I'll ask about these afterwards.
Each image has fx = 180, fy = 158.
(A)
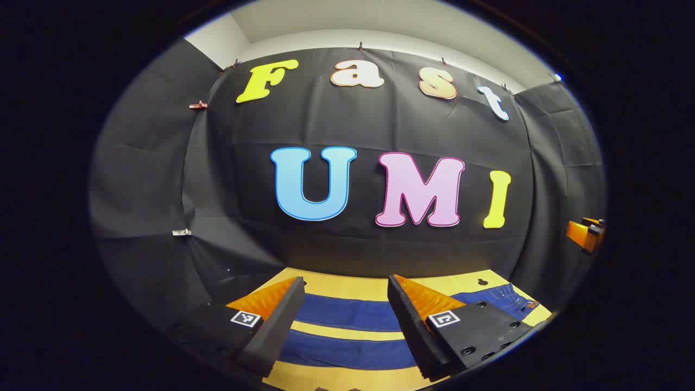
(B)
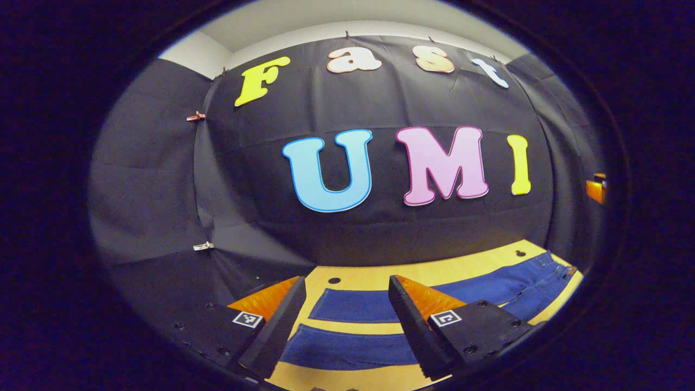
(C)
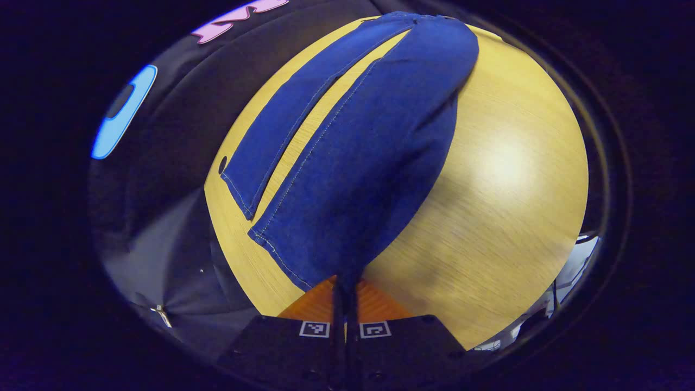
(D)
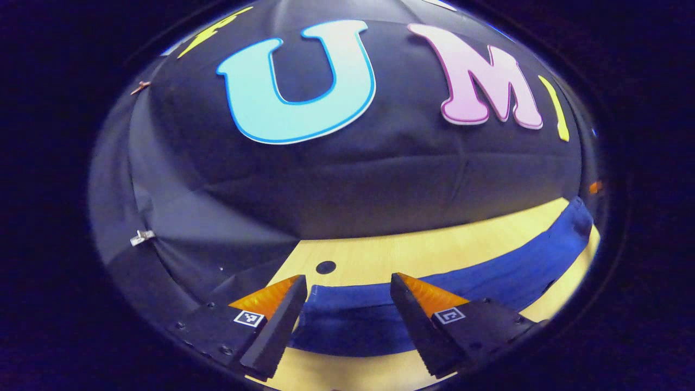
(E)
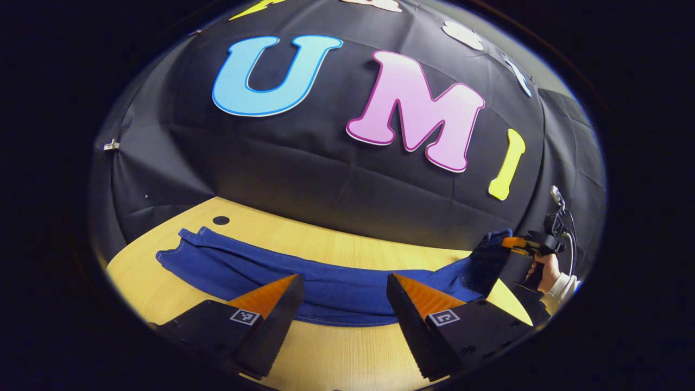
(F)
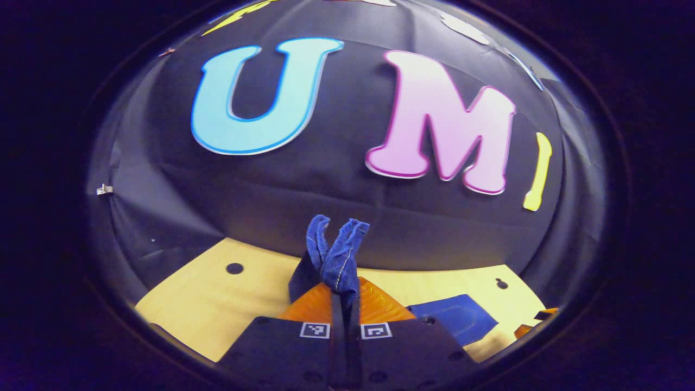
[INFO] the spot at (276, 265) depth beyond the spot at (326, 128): 14.8cm
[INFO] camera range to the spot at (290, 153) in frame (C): 23.8cm
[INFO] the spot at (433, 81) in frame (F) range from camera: 24.4cm
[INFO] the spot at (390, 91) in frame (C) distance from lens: 15.9cm
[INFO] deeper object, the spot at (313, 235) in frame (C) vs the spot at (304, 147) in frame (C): the spot at (304, 147) in frame (C)
